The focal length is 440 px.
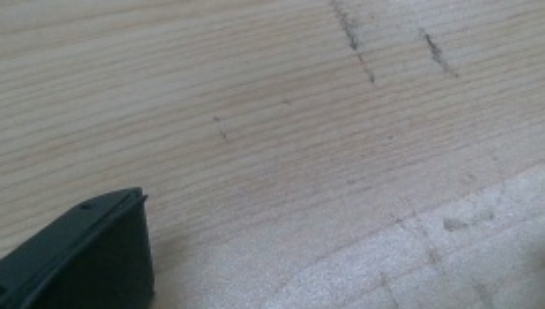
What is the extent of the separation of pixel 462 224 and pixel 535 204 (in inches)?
0.75

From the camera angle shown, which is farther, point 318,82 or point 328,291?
point 318,82

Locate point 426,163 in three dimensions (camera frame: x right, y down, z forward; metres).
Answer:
(0.038, 0.002, 0.106)

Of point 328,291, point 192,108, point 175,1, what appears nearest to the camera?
point 328,291

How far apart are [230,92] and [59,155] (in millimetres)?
46

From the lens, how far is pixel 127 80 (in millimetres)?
127

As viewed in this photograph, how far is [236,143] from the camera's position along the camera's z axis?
0.375 feet

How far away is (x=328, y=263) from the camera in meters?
0.097

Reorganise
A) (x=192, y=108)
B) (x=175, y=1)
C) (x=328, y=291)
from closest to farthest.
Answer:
(x=328, y=291) < (x=192, y=108) < (x=175, y=1)

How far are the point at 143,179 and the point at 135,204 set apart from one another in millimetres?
31

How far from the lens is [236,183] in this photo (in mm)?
109

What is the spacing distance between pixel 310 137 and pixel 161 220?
4.1 cm

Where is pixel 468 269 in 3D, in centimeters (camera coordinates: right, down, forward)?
(4.4, 2.6, 9.3)

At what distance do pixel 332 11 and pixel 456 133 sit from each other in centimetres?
5.3

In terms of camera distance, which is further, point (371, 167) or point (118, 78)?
point (118, 78)

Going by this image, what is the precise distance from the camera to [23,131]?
12.2cm

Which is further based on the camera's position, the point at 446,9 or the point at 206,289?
the point at 446,9

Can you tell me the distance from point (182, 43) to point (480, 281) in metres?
0.102

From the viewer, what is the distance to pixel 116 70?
12.9cm

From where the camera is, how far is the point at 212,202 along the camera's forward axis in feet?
0.351

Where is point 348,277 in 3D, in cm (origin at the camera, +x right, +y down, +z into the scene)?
(1.7, 2.7, 9.5)

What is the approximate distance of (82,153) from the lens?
11.7cm

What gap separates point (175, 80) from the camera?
0.412ft
